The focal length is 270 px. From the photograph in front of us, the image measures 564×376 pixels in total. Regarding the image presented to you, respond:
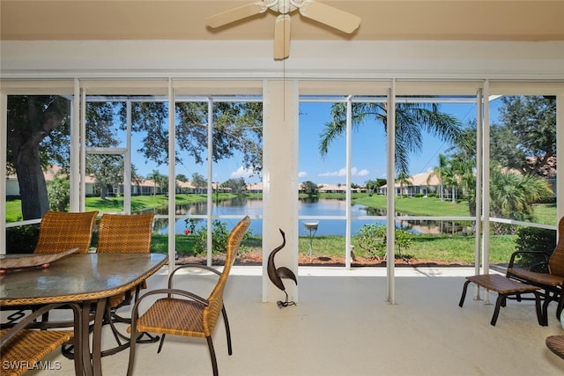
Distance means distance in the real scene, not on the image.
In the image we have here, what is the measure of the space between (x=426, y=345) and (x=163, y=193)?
4.15 meters

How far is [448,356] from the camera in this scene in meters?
2.08

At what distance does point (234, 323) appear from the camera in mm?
2604

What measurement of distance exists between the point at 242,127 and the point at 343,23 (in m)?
2.89

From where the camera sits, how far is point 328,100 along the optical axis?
14.6 feet

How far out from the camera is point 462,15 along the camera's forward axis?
2506 millimetres

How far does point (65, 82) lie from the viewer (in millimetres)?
3199

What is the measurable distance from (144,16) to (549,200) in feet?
18.0

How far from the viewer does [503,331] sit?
2.46 m

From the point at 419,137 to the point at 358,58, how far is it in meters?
2.66

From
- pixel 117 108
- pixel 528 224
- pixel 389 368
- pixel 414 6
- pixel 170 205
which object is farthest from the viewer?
pixel 117 108

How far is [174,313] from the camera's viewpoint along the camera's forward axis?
1.86 metres

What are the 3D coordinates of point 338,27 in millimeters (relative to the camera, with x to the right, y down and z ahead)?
(421, -1189, 2000)

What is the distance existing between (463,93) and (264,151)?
253 cm

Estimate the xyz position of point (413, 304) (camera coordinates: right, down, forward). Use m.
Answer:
(1.49, 1.32, 3.06)

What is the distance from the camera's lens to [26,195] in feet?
12.1

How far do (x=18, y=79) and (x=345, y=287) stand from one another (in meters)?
4.76

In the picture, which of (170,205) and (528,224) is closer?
(170,205)

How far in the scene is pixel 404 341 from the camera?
2.29m

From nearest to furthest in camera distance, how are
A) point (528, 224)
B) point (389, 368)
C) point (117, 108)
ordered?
point (389, 368) → point (528, 224) → point (117, 108)

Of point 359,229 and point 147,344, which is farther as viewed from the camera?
point 359,229

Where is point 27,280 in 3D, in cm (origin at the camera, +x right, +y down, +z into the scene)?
(-153, 56, 162)

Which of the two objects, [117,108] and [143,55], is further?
[117,108]
